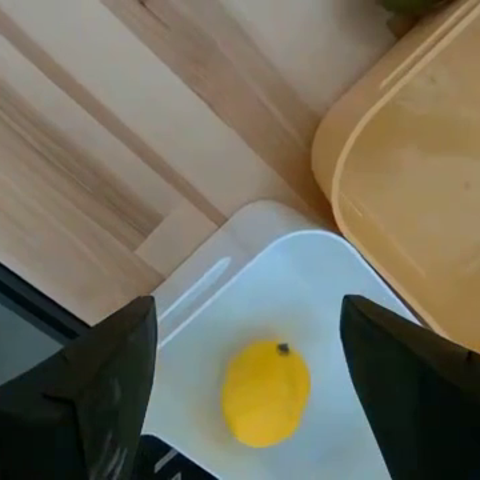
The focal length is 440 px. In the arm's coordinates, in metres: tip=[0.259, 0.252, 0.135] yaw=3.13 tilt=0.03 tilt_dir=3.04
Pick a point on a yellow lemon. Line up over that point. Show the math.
Yellow lemon: pixel (264, 391)
Where the gripper would land: (222, 186)
Error right in the picture ≈ 0.023 m
Error up in the picture ≈ -0.109 m
Picture right, in the arm's axes = (cos(yaw), sin(yaw)) = (cos(3.13), sin(3.13)) = (-1.000, 0.012)
Picture up, in the arm's axes = (-sin(yaw), cos(yaw)) = (-0.012, -1.000)
Move = error right * picture right + error up * picture up = 0.023 * (-1.000, 0.012) + (-0.109) * (-0.012, -1.000) = (-0.022, 0.109) m
Target = tip + move = (0.259, 0.252) + (-0.022, 0.109) = (0.237, 0.361) m
Distance to move = sqrt((-0.022)^2 + 0.109^2) = 0.111 m
Lined up before the move (within 0.02 m)? 0.111 >= 0.02, so no
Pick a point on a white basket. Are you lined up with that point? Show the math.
White basket: pixel (312, 267)
Where the gripper would land: (222, 186)
Error right in the picture ≈ 0.054 m
Error up in the picture ≈ -0.048 m
Picture right, in the arm's axes = (cos(yaw), sin(yaw)) = (cos(3.13), sin(3.13)) = (-1.000, 0.012)
Picture up, in the arm's axes = (-sin(yaw), cos(yaw)) = (-0.012, -1.000)
Move = error right * picture right + error up * picture up = 0.054 * (-1.000, 0.012) + (-0.048) * (-0.012, -1.000) = (-0.053, 0.049) m
Target = tip + move = (0.259, 0.252) + (-0.053, 0.049) = (0.206, 0.301) m
Distance to move = sqrt((-0.053)^2 + 0.049^2) = 0.072 m
Lined up (within 0.02 m)? 0.072 >= 0.02, so no
